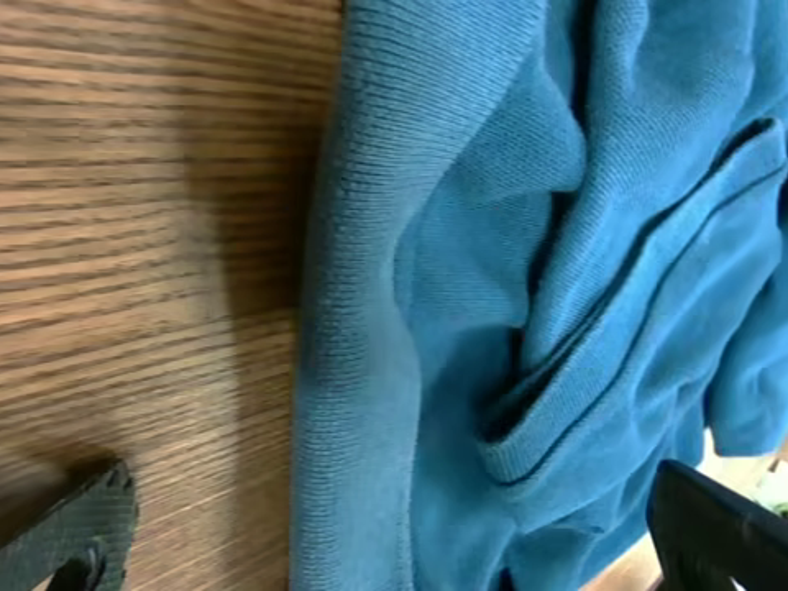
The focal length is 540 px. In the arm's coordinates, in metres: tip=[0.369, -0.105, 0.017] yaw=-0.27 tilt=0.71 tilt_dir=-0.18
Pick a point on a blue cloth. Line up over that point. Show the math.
Blue cloth: pixel (611, 163)
Where the gripper would land: (329, 433)
Error right in the image ~ 0.069 m
Error up in the image ~ 0.049 m
Image right, in the arm's axes = (cos(yaw), sin(yaw)) = (cos(-0.27), sin(-0.27)) = (0.964, -0.267)
Image up, in the arm's axes = (-sin(yaw), cos(yaw)) = (0.267, 0.964)
Move = error right * image right + error up * image up = 0.069 * (0.964, -0.267) + 0.049 * (0.267, 0.964) = (0.080, 0.029) m
Goal = tip + move = (0.369, -0.105) + (0.080, 0.029) = (0.449, -0.076) m
Distance to move = sqrt(0.080**2 + 0.029**2) = 0.085 m
Lined up before the move (within 0.02 m)? 0.085 >= 0.02, so no
